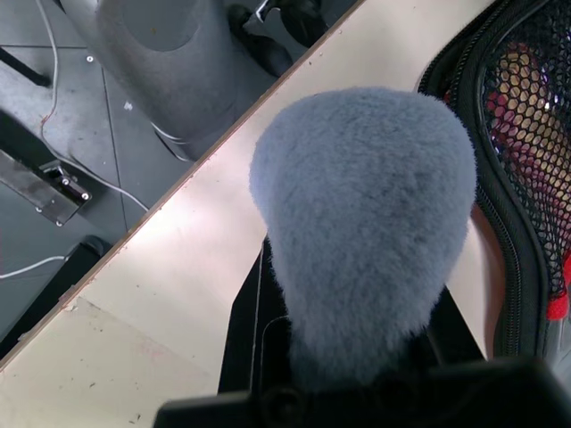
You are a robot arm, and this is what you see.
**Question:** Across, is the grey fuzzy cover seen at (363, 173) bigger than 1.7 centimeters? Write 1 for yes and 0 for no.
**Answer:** 1

